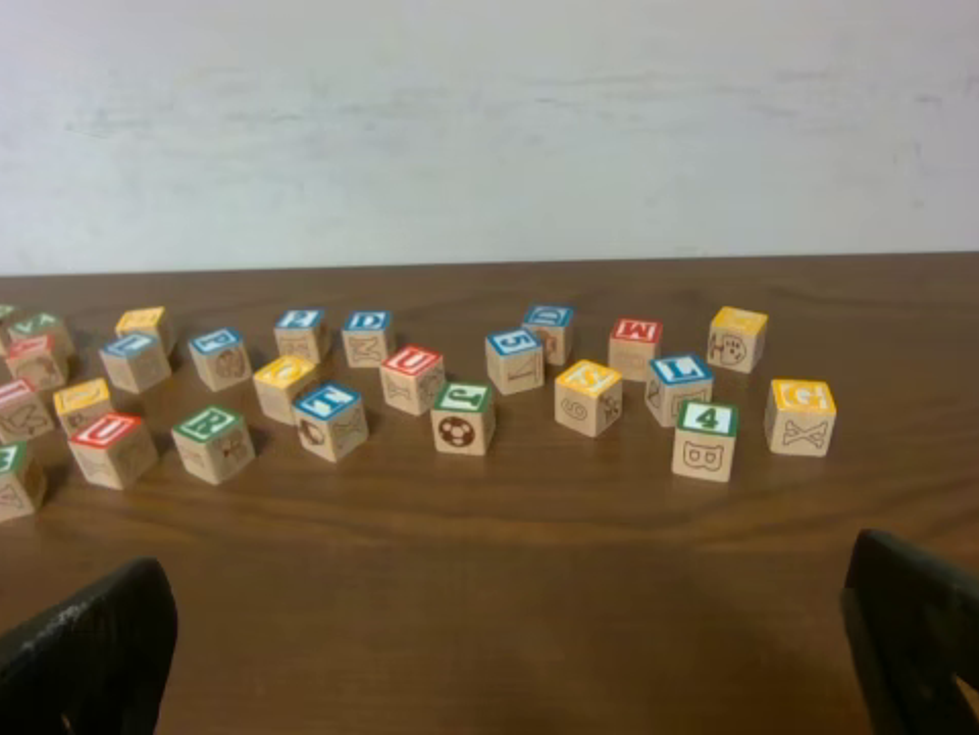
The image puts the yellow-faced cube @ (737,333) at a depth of 43.0 centimetres.
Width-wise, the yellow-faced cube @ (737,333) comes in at 3.4 centimetres.
